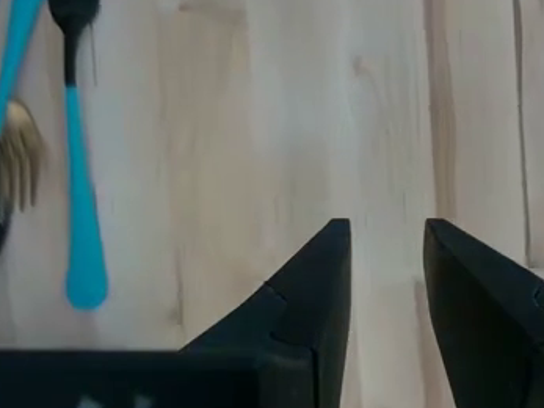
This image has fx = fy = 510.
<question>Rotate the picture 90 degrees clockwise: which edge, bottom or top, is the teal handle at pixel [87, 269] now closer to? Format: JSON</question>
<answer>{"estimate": "top"}</answer>
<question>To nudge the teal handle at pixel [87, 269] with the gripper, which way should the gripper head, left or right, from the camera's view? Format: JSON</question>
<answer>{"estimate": "left"}</answer>
